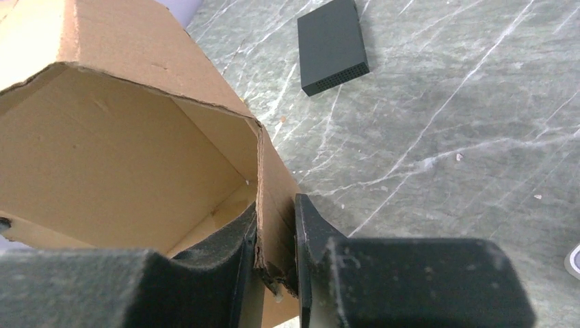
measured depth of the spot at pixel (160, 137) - 12.6 in
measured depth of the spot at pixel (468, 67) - 13.9 in
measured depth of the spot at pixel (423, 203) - 12.6 in
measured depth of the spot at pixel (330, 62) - 17.2 in
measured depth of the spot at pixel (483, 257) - 1.3 in
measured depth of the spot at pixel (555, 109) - 11.4 in
